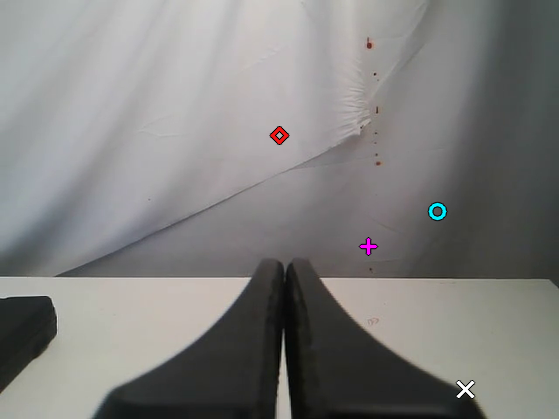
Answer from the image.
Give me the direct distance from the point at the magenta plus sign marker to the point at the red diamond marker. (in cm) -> 32.3 cm.
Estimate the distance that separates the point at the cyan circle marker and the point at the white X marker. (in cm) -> 53.0 cm.
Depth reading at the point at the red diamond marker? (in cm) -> 91.2 cm.
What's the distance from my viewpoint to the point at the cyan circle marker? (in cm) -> 93.7 cm.
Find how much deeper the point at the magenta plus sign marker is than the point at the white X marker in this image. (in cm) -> 52.3 cm.
